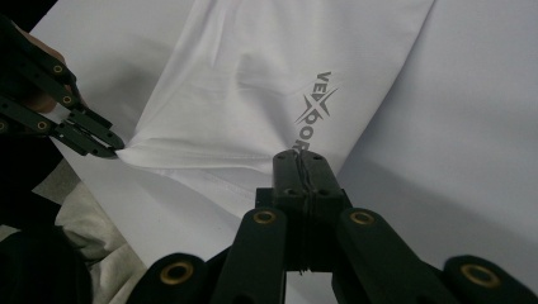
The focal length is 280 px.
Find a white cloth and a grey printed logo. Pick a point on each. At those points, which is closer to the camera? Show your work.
White cloth: pixel (284, 66), depth ≈ 19.8 cm
Grey printed logo: pixel (316, 100), depth ≈ 17.6 cm
Compare the depths: 17.6 < 19.8
Answer: grey printed logo
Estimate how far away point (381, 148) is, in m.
0.15
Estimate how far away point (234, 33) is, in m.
0.23
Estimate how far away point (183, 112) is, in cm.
19.7
